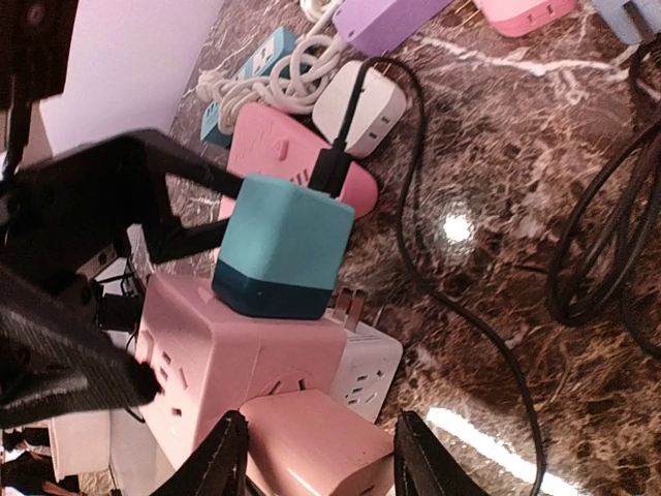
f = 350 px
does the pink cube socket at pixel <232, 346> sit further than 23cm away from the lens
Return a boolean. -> false
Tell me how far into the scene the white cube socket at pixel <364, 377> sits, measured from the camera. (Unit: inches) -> 5.9in
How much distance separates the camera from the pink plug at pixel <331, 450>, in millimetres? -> 85mm
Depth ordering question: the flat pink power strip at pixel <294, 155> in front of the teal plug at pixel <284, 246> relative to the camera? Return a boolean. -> false
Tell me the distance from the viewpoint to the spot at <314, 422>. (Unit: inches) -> 3.9in
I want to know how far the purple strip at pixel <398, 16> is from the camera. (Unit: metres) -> 0.194m
